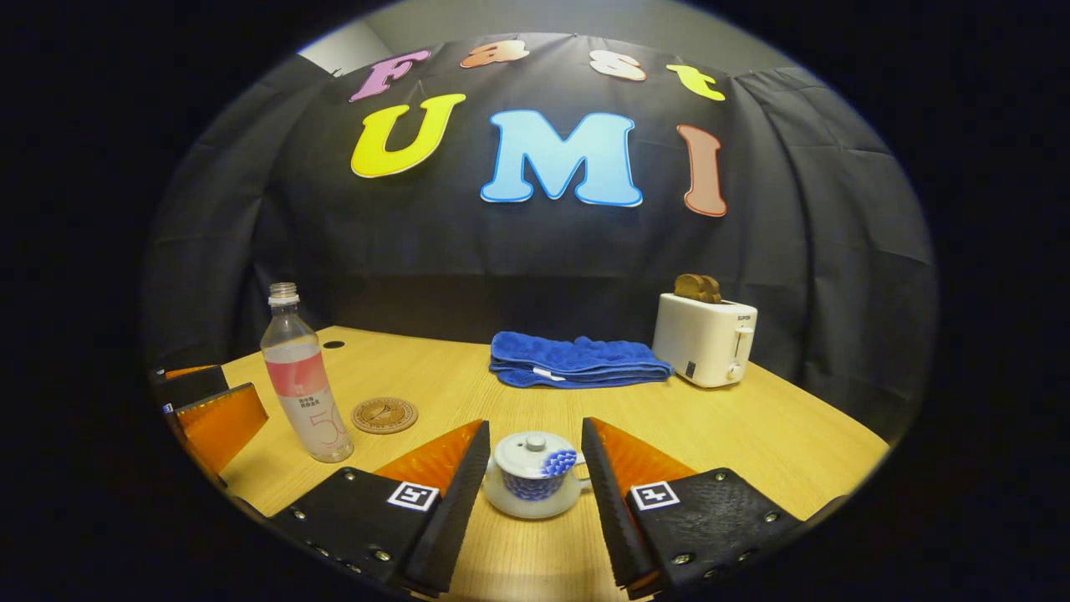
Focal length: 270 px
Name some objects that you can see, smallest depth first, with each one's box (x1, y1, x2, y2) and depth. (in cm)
- blue and white teacup: [484, 431, 590, 518]; 14.3 cm
- round wooden coaster: [352, 397, 418, 434]; 27.6 cm
- white toaster: [652, 293, 757, 388]; 38.4 cm
- blue towel: [490, 332, 673, 388]; 46.5 cm
- colorful letter cutout: [351, 94, 466, 178]; 50.2 cm
- colorful letter cutout: [481, 110, 642, 207]; 54.1 cm
- colorful letter cutout: [676, 125, 727, 217]; 56.8 cm

